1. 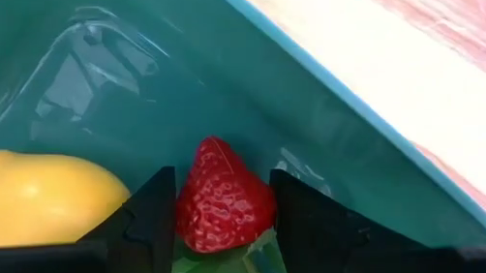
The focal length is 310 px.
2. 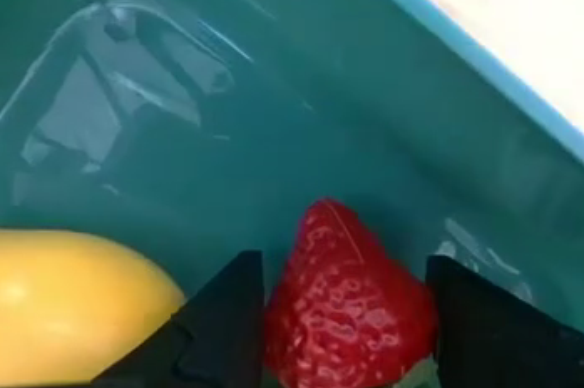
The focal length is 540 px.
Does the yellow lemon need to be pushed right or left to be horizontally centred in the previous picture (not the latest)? Right
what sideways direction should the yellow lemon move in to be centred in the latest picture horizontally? Right
